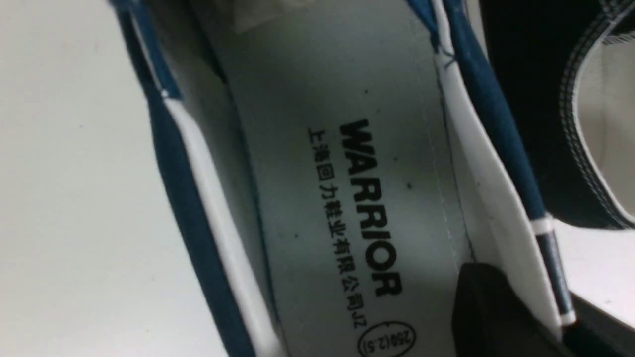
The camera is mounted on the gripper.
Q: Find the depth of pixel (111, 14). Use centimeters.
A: 21.6 cm
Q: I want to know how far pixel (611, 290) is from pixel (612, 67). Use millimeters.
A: 142 mm
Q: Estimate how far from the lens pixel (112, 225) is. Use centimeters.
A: 23.1 cm
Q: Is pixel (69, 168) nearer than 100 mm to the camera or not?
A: no
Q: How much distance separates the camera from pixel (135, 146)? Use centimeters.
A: 22.7 cm
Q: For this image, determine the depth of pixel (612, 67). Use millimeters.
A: 221 mm
